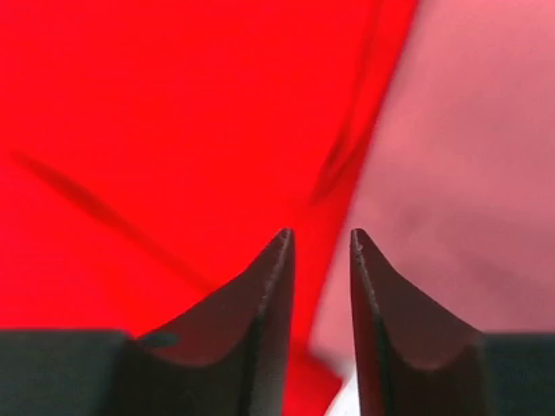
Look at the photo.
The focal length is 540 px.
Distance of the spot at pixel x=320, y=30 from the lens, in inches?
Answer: 7.0
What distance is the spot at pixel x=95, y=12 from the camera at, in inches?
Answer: 8.9
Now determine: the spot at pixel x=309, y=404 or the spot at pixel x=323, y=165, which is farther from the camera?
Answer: spot at pixel x=309, y=404
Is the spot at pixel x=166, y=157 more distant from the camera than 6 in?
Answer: Yep.
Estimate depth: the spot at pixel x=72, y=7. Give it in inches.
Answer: 9.0
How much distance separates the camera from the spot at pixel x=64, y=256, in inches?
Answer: 10.3
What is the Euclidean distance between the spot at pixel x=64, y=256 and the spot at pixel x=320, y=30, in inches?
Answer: 6.4
